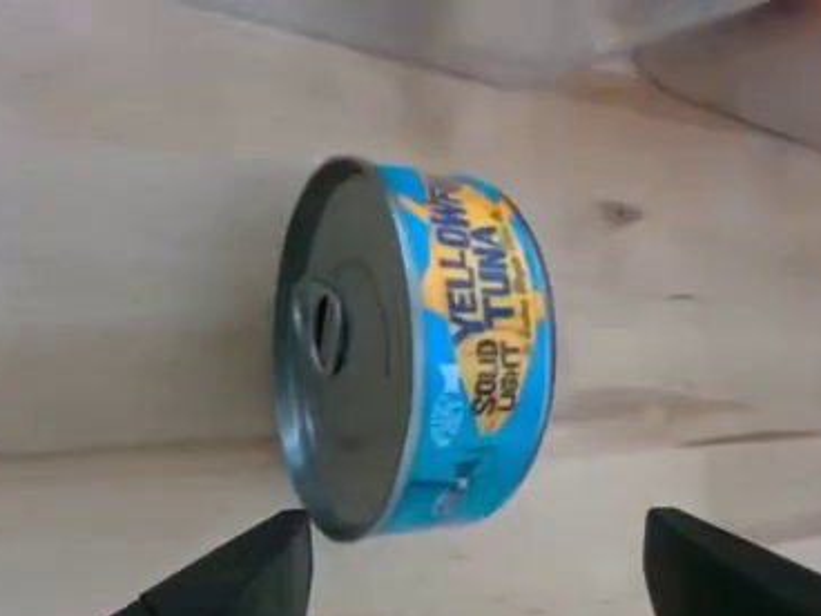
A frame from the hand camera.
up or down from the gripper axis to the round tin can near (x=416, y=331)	up
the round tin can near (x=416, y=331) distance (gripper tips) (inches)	1.5
